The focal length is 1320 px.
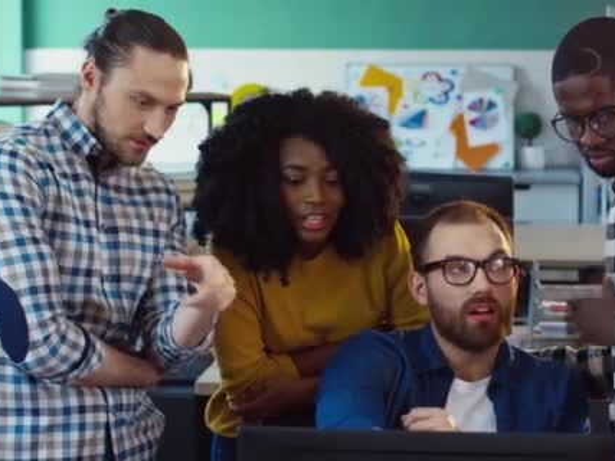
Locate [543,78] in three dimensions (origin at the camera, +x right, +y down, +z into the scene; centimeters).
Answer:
(152, -98, 846)

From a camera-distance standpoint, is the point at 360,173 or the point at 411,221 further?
the point at 411,221

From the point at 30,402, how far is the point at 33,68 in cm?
682

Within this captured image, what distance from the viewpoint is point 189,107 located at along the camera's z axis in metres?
8.36

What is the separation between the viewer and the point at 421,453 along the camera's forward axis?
1.34 metres

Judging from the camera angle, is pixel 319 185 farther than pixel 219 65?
No

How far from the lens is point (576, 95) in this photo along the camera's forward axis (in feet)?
6.65

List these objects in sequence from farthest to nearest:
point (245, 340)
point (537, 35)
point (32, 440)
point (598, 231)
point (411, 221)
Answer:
point (537, 35)
point (598, 231)
point (411, 221)
point (245, 340)
point (32, 440)

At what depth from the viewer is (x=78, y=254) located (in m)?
2.07

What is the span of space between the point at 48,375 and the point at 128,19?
582 mm

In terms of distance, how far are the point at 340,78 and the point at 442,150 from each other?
813 mm

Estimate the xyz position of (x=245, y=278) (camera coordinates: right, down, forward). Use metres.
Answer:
(-0.12, 0.09, 2.47)

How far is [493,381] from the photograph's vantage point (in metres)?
2.22

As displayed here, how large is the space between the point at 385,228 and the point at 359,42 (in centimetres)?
615

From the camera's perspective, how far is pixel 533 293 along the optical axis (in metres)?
3.56

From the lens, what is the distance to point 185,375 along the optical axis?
3.59 m

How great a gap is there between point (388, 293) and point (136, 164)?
62cm

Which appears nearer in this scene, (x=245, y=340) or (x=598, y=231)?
(x=245, y=340)

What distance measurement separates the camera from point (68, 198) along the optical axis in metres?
2.08

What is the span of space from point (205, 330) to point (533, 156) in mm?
6535

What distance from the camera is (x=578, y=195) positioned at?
8108 millimetres

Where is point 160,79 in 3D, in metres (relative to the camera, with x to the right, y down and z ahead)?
(-0.23, -0.24, 2.08)

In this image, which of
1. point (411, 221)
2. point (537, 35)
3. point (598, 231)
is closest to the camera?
point (411, 221)
